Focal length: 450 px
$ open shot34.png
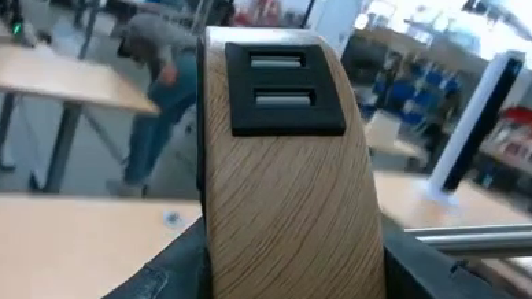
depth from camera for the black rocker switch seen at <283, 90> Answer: roughly 0.3 feet
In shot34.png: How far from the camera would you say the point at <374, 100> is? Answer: roughly 16.2 feet
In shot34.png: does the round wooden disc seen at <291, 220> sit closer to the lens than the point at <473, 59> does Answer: yep
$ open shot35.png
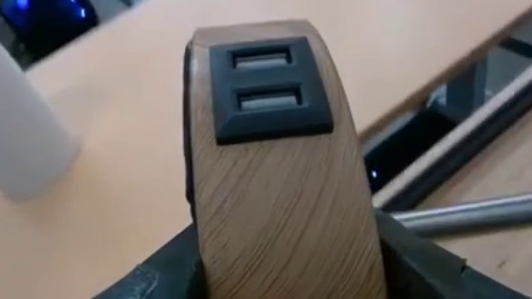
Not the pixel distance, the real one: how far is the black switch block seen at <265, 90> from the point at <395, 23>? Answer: roughly 2.2 feet
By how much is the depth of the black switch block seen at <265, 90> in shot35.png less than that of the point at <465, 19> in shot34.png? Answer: 15.9 feet
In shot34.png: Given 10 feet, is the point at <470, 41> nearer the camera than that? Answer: nope
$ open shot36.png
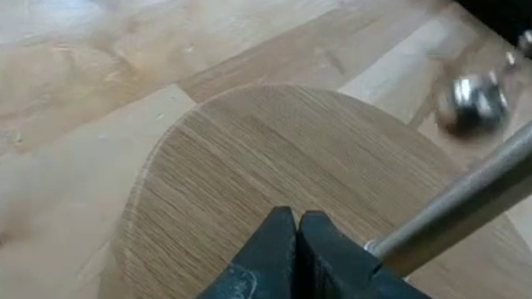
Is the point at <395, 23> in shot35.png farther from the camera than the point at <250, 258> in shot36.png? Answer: yep
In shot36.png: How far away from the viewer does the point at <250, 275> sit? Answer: roughly 0.2 feet
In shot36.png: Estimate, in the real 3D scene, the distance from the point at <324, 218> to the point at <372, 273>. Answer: roughly 0.1 feet
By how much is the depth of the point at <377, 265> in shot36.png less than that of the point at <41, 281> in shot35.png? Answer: 1.7 feet
